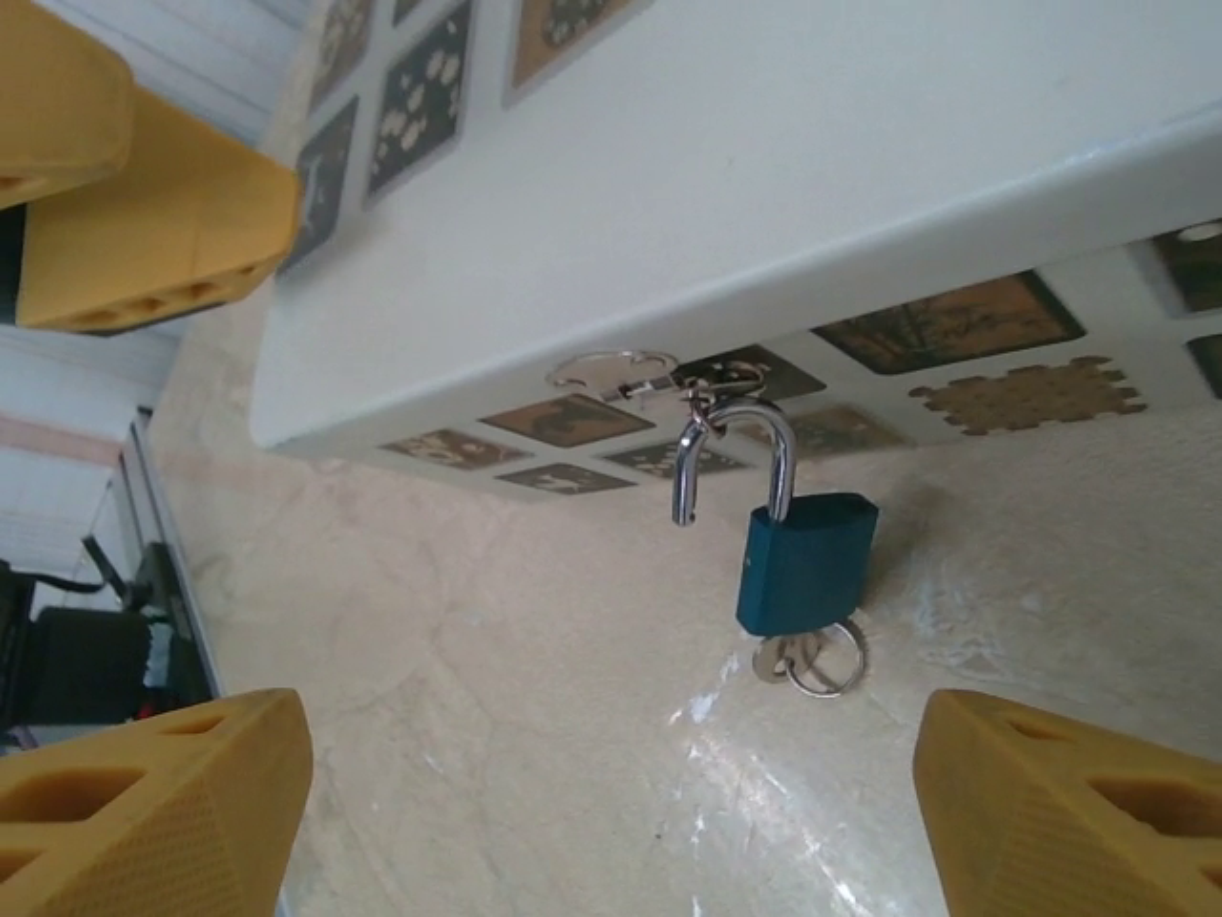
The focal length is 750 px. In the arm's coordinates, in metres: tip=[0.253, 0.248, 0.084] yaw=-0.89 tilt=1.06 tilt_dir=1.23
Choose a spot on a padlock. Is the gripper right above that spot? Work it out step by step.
Padlock: at (808, 543)
Where the gripper would land: (873, 732)
Gap right in the image: about 0.005 m (measured parallel to the ground, though from here the point appears left of the landing spot)
Gap up in the image: about 0.030 m
Image right, in the arm's axes = (cos(yaw), sin(yaw)) = (cos(-0.89), sin(-0.89)) = (0.629, -0.777)
Image up, in the arm's axes = (-sin(yaw), cos(yaw)) = (0.777, 0.629)
Move = gap right * image right + gap up * image up = 0.005 * (0.629, -0.777) + 0.030 * (0.777, 0.629) = (0.026, 0.015) m
Goal = tip + move = (0.253, 0.248) + (0.026, 0.015) = (0.279, 0.263) m
Length of the move = sqrt(0.026^2 + 0.015^2) = 0.030 m
Lined up (within 0.02 m)? 0.030 >= 0.02, so no
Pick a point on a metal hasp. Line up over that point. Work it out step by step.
Metal hasp: at (736, 409)
Where the gripper would land: (873, 732)
Gap right in the image: about 0.008 m (measured parallel to the ground, though from here the point appears left of the landing spot)
Gap up in the image: about 0.048 m
Image right, in the arm's axes = (cos(yaw), sin(yaw)) = (cos(-0.89), sin(-0.89)) = (0.629, -0.777)
Image up, in the arm's axes = (-sin(yaw), cos(yaw)) = (0.777, 0.629)
Move = gap right * image right + gap up * image up = 0.008 * (0.629, -0.777) + 0.048 * (0.777, 0.629) = (0.042, 0.024) m
Goal = tip + move = (0.253, 0.248) + (0.042, 0.024) = (0.295, 0.272) m
Length of the move = sqrt(0.042^2 + 0.024^2) = 0.048 m
Lined up before the move (within 0.02 m)? 0.048 >= 0.02, so no
